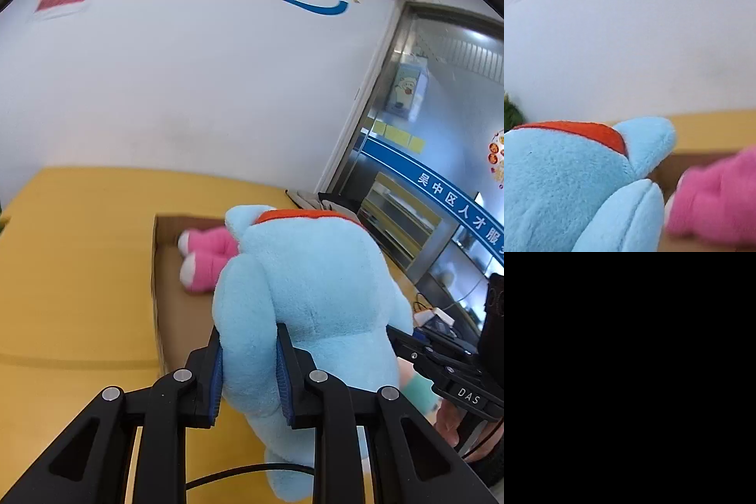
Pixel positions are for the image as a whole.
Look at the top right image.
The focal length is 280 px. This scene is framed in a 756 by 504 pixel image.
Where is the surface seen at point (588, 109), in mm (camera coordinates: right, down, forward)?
(-172, -71, 1185)

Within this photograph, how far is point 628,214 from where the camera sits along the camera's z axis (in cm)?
10.8

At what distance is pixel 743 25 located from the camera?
850mm

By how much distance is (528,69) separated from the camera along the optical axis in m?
1.21

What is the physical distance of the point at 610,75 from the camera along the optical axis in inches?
43.01

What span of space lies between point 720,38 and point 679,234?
28.28 inches

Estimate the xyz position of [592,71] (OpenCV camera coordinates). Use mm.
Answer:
(-142, -221, 1114)

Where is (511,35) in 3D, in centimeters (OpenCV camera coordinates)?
(-50.4, -43.8, 116.7)

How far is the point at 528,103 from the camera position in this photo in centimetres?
128.4

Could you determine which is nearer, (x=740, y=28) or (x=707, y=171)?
(x=707, y=171)

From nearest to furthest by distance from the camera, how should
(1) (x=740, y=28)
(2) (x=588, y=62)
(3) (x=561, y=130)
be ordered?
(3) (x=561, y=130)
(1) (x=740, y=28)
(2) (x=588, y=62)

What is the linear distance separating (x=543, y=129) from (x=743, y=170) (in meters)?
0.29

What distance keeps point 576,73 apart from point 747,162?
0.90 metres

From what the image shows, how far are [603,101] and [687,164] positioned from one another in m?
0.69

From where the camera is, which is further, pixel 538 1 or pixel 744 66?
pixel 538 1

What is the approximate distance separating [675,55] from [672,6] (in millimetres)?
176

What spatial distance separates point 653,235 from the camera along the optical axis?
10.8 centimetres

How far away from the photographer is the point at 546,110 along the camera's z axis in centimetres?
126.5

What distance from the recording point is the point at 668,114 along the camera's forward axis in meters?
1.07

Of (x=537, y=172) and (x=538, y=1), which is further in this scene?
(x=538, y=1)

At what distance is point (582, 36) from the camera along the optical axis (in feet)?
3.51

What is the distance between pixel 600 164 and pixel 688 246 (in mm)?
313

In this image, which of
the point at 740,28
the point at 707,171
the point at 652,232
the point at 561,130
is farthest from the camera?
the point at 740,28
